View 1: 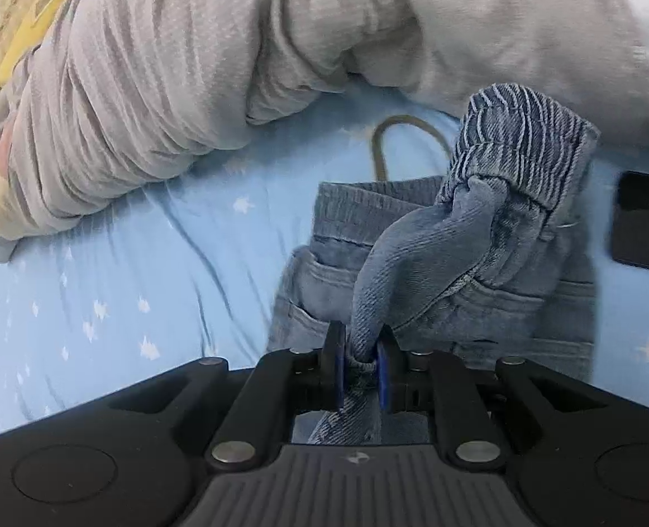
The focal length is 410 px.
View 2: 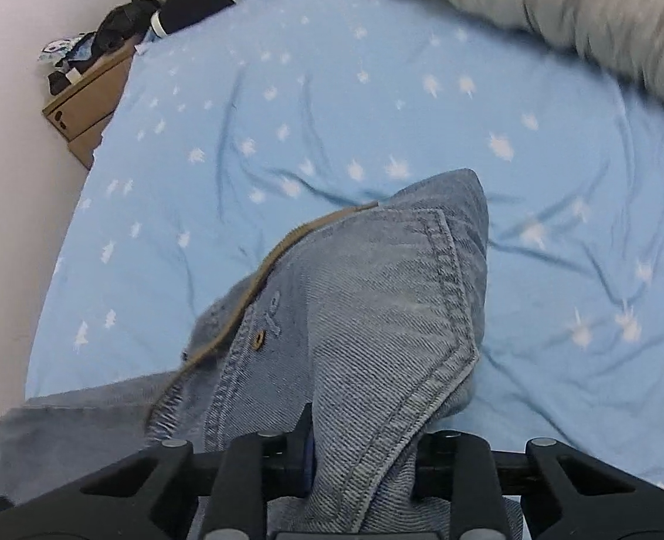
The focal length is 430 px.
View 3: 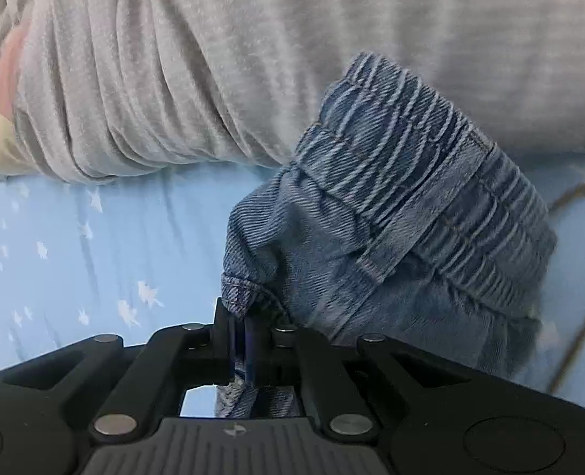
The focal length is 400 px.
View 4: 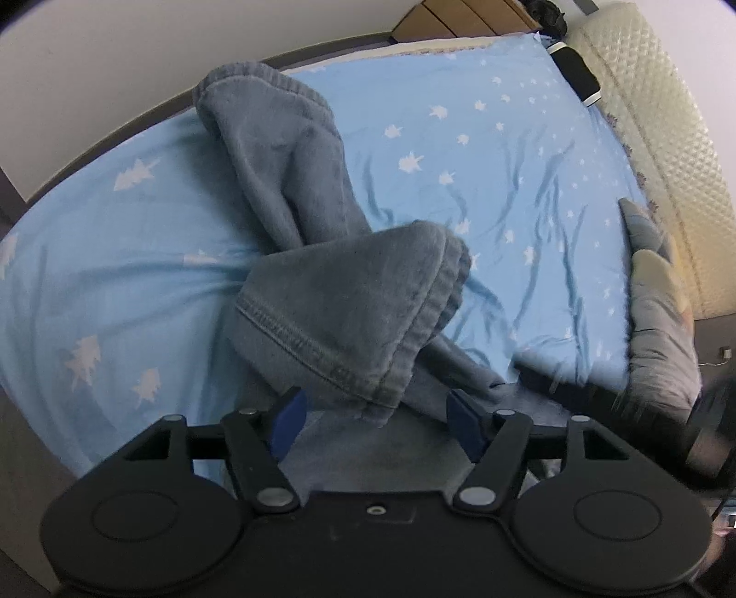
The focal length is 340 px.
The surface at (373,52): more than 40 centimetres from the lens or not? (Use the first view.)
No

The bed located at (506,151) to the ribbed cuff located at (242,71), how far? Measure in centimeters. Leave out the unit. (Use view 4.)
45.8

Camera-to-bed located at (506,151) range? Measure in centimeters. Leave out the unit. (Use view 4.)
50.8

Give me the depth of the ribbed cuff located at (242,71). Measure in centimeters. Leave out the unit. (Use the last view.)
20.3

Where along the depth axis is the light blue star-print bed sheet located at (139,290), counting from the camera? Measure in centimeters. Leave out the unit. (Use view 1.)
48.3

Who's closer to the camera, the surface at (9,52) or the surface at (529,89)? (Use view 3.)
surface at (529,89)

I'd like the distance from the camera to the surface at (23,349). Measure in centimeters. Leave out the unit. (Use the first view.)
67.7

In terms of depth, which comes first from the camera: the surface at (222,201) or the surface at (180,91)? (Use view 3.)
surface at (180,91)

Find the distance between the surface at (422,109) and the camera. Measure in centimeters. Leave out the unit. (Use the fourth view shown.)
41.2

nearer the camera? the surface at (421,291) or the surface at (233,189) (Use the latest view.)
surface at (421,291)

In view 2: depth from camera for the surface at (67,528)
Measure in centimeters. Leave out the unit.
5.0

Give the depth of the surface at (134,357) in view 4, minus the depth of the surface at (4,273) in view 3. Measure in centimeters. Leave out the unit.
-42.1

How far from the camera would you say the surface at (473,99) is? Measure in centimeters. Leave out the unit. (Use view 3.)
13.6

